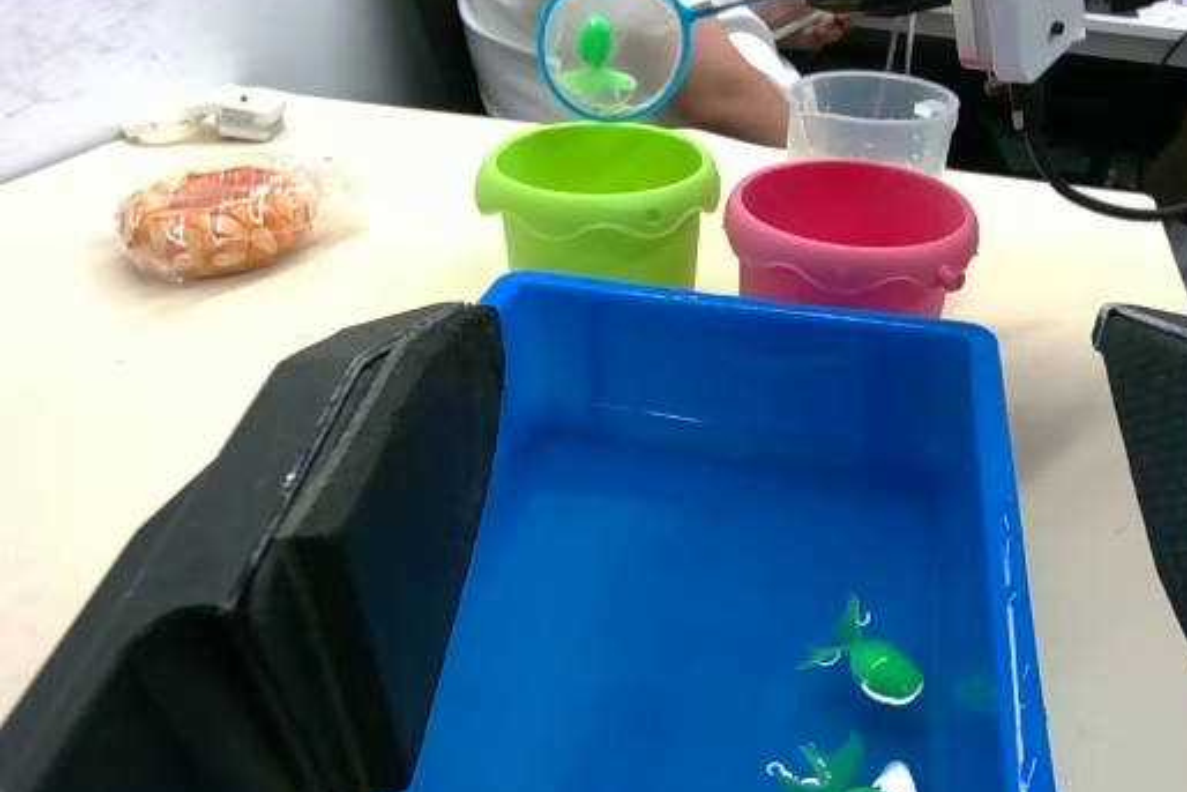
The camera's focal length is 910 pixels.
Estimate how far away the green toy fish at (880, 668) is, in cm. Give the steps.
Real size: about 2.9 cm
Edges: (838, 639), (917, 695)
Size in the image = sqrt((917 - 838)^2 + (695 - 639)^2) = 97 px
Distance from the camera = focal length * real size / size in the image = 910 * 2.9 / 97 = 27.2 cm
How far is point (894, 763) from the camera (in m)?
0.232
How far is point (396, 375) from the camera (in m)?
0.071
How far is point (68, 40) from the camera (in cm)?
64.7
